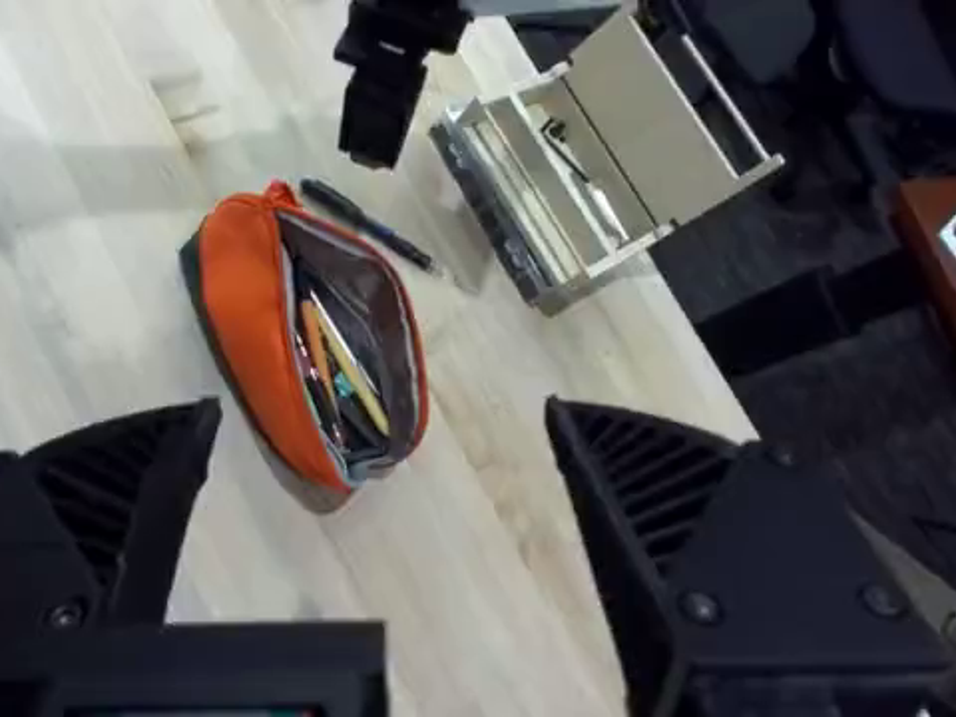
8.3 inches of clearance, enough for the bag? yes
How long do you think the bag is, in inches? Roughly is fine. 9
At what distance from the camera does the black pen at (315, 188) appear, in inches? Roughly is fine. 24
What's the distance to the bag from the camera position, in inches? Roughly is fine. 21
